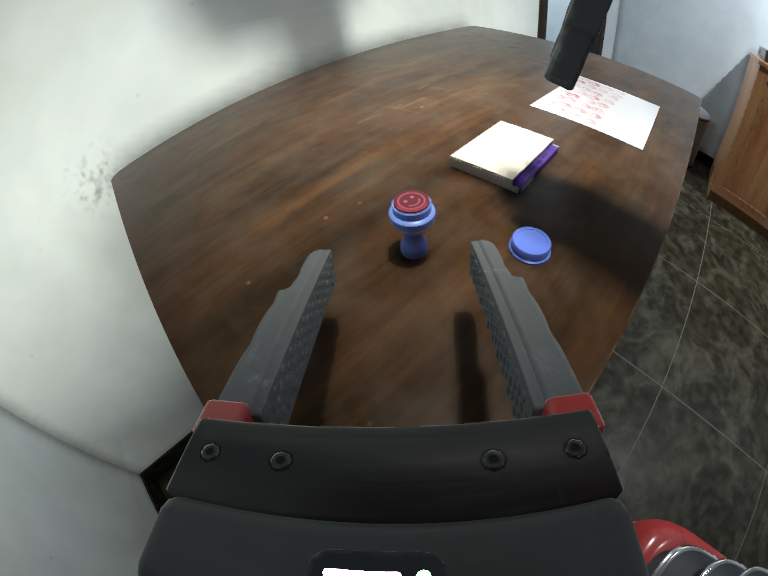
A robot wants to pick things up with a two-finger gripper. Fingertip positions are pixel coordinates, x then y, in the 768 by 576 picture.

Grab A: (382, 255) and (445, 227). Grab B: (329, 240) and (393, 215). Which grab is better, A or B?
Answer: A

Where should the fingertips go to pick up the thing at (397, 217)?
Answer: [[363, 240], [464, 238]]

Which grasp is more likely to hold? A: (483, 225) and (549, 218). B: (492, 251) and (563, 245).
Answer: B

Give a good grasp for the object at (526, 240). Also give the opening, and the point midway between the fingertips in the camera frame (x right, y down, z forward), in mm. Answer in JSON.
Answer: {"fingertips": [[495, 238], [564, 259]], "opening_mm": 49, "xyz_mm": [97, -26, 222]}

